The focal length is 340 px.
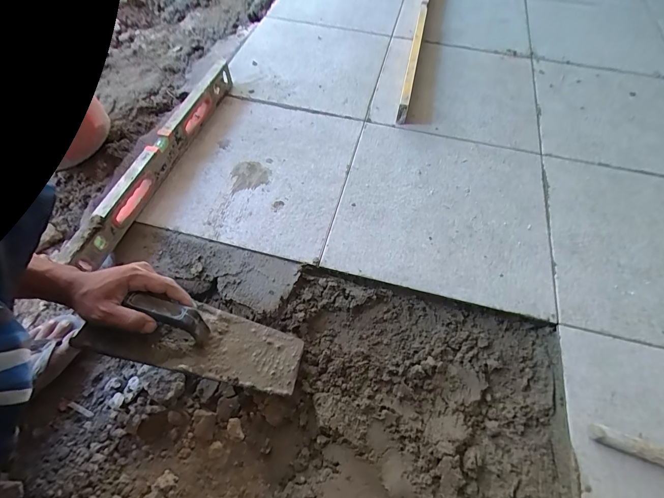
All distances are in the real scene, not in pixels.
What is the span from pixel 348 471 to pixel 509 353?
0.31 meters

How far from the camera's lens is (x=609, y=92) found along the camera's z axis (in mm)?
893

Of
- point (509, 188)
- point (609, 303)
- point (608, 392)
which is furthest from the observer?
point (509, 188)

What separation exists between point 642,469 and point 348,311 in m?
0.44

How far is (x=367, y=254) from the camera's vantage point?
0.61 metres

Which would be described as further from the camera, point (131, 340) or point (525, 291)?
point (525, 291)

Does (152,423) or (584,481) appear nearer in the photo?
(584,481)

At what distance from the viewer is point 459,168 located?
72.7 cm

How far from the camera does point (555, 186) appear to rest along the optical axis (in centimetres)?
71.6

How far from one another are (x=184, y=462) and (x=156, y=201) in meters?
0.46

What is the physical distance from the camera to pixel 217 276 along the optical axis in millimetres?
589

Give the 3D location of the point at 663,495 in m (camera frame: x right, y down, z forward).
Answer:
(0.415, 0.309, 0.422)

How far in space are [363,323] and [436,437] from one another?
195 millimetres

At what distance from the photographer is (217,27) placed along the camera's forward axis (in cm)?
106.4

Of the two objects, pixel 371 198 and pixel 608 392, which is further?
pixel 371 198

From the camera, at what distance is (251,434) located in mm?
508

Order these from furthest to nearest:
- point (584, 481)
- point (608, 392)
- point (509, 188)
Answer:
point (509, 188) → point (608, 392) → point (584, 481)

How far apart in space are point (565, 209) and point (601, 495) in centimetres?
48.6

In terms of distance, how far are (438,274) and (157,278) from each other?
439 mm

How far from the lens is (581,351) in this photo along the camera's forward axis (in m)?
0.52

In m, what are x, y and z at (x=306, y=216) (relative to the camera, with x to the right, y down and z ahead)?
(-0.049, -0.063, 0.643)

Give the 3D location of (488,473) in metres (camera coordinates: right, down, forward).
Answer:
(0.215, 0.309, 0.464)

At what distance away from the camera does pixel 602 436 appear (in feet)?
1.45
